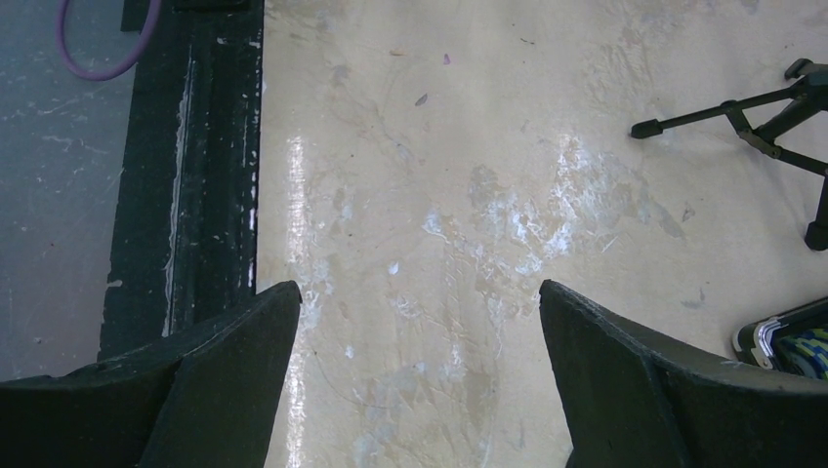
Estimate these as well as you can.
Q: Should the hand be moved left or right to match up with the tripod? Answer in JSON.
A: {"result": "right"}
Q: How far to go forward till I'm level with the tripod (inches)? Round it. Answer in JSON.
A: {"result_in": 7}
